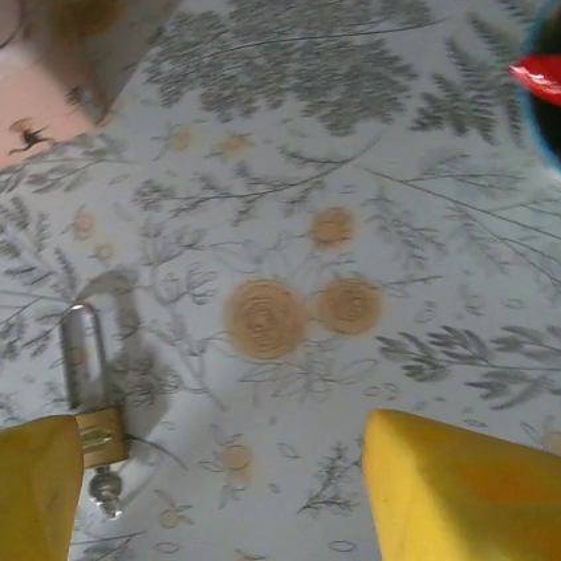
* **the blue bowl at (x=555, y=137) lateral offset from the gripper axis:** 129 millimetres right
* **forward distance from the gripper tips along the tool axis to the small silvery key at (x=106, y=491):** 101 millimetres
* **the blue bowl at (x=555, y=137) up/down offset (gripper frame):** 25 millimetres up
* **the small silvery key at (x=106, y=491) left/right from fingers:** 52 millimetres left
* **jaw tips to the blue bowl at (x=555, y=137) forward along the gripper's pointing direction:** 123 millimetres
